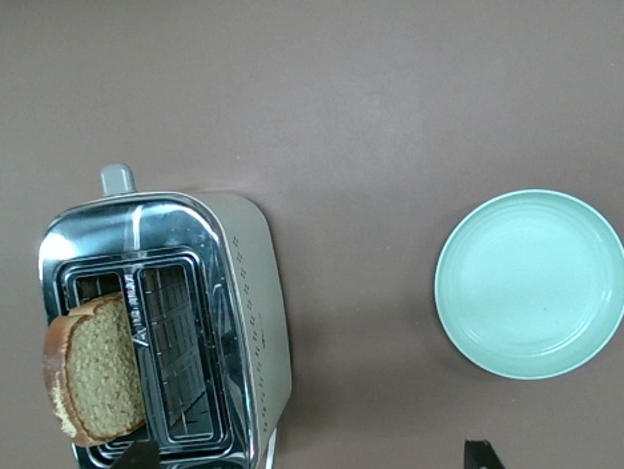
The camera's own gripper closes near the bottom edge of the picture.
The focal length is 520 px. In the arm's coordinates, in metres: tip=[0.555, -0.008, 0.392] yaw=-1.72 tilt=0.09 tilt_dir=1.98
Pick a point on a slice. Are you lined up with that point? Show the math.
Slice: pixel (96, 369)
Spot straight below the gripper: (364, 263)
Error right in the picture ≈ -0.190 m
Error up in the picture ≈ -0.047 m
Picture right, in the arm's axes = (cos(yaw), sin(yaw)) = (cos(-1.72), sin(-1.72)) = (-0.149, -0.989)
Picture up, in the arm's axes = (-sin(yaw), cos(yaw)) = (0.989, -0.149)
Move = error right * picture right + error up * picture up = -0.190 * (-0.149, -0.989) + (-0.047) * (0.989, -0.149) = (-0.018, 0.195) m
New position = tip + move = (0.555, -0.008) + (-0.018, 0.195) = (0.537, 0.187) m
Distance to move = sqrt((-0.018)^2 + 0.195^2) = 0.196 m
Lined up (within 0.02 m)? 0.196 >= 0.02, so no
